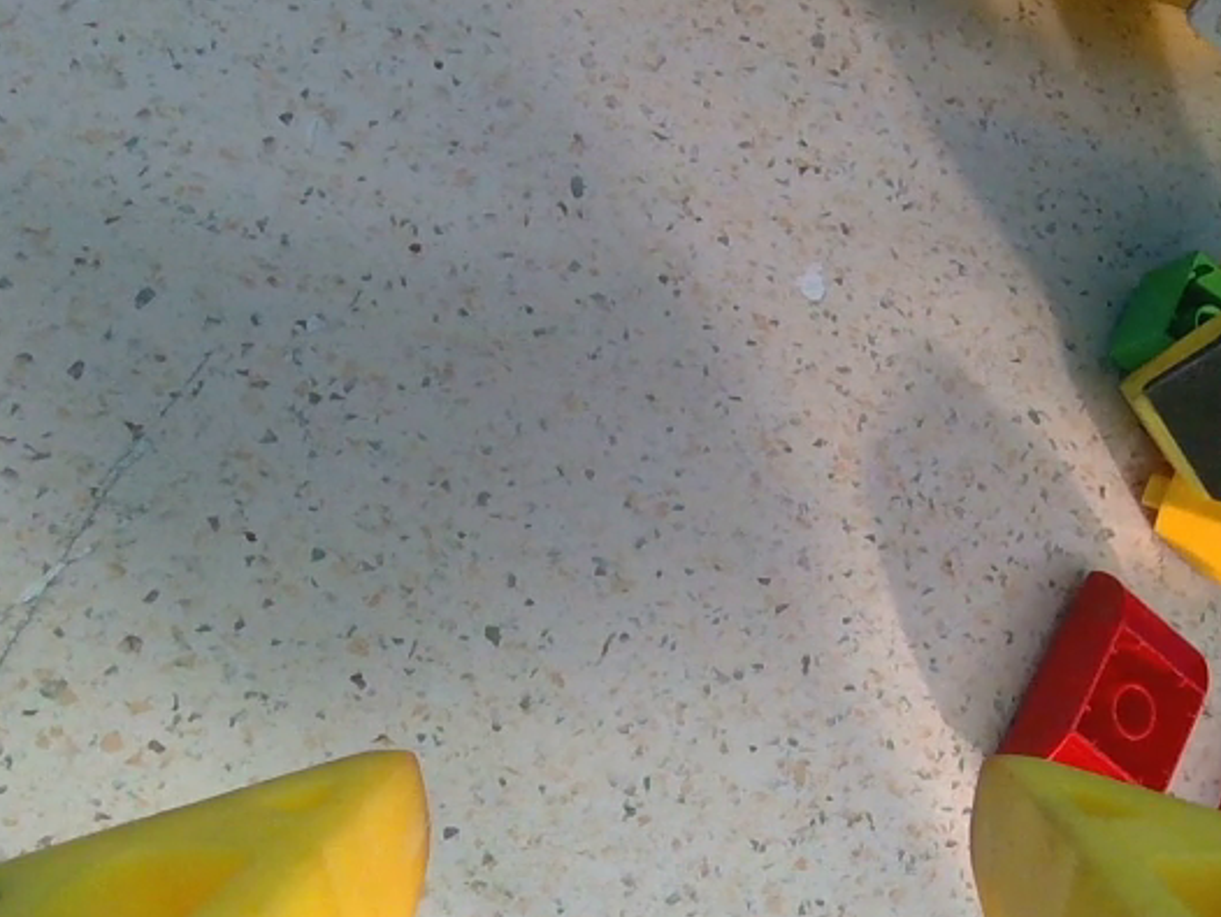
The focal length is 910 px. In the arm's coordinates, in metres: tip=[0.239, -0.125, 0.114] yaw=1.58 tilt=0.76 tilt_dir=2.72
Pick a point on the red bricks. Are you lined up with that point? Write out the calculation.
Red bricks: at (1110, 695)
Going straight down, the gripper lands at: (515, 731)
Error right in the image ≈ 0.137 m
Error up in the image ≈ 0.007 m
Image right, in the arm's axes = (cos(yaw), sin(yaw)) = (cos(1.58), sin(1.58)) = (-0.009, 1.000)
Image up, in the arm's axes = (-sin(yaw), cos(yaw)) = (-1.000, -0.009)
Move = error right × image right + error up × image up = 0.137 × (-0.009, 1.000) + 0.007 × (-1.000, -0.009) = (-0.008, 0.137) m
Target = tip + move = (0.239, -0.125) + (-0.008, 0.137) = (0.231, 0.012) m
Distance to move = √((-0.008)² + 0.137²) = 0.137 m
Lined up (within 0.02 m)? 0.137 ≥ 0.02, so no
